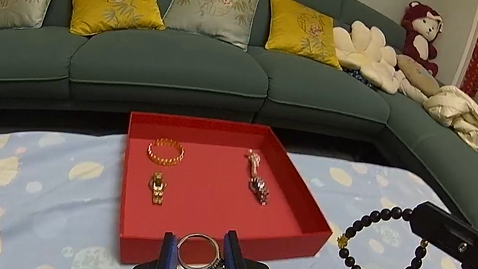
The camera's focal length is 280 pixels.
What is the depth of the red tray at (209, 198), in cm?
37.9
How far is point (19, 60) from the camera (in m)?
0.743
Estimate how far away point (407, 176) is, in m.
0.561
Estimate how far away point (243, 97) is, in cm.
95.0
